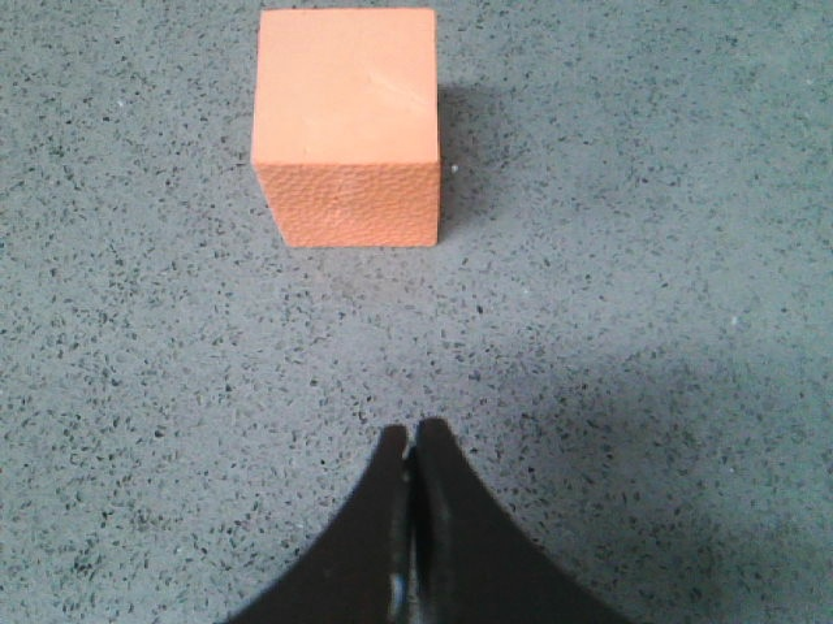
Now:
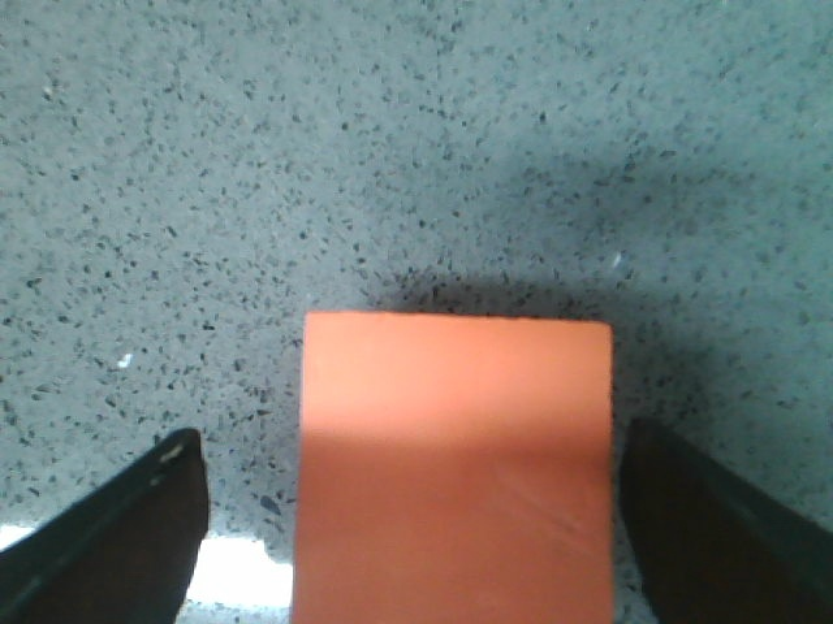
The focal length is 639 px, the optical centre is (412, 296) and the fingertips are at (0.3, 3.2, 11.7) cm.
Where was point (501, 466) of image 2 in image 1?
[373, 72]
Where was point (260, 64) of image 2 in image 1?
out of view
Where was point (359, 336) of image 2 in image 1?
[291, 19]
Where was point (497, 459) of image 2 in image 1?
[371, 69]
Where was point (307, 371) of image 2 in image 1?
[262, 36]
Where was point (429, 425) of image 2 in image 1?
[331, 55]
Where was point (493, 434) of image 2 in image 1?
[368, 59]
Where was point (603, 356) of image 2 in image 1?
[430, 23]
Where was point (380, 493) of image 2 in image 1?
[303, 84]
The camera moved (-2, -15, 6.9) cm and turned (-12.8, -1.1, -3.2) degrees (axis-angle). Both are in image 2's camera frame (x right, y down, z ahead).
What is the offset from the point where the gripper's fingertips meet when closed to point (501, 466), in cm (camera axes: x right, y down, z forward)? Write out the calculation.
Match in image 1: (373, 72)
Lens distortion: small
Without the rotation = (373, 72) rotated by (12.8, 1.1, 3.2) degrees = (400, -107)
Disparity in y = -107 - 466 = -573 px
Pixels from centre = -107 - 296 = -403 px
Depth = (focal length * move down - pixels from centre * move ahead) / disparity = (639 * (-15) - (-403) * 6.9) / (-573) = (-9585 - (-2780.7)) / (-573) = -6804.3 / (-573) = 11.9 cm
Right of the camera = (x - centre x) * depth / focal length = (501 - 412) * 11.9 / 639 = 1.7 cm
Down from the camera = (y - centre y) * depth / focal length = (466 - 296) * 11.9 / 639 = 3.2 cm
From the fingertips = (right, down, depth) - fingertips = (1.7, 3.2, 11.9) - (0.3, 3.2, 11.7) = (1.4, 0.0, 0.2) cm
Between the fingers? yes
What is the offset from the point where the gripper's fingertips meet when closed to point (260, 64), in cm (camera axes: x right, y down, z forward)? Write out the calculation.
Match in image 1: out of view, so can't triangulate
Estimated depth ≈ 19.9 cm
Right of the camera = (x - centre x) * depth / focal length = (260 - 412) * 19.9 / 639 = -4.7 cm
Down from the camera = (y - centre y) * depth / focal length = (64 - 296) * 19.9 / 639 = -7.2 cm
From the fingertips = (right, down, depth) - fingertips = (-4.7, -7.2, 19.9) - (0.3, 3.2, 11.7) = (-5.0, -10.4, 8.2) cm
Between the fingers? no
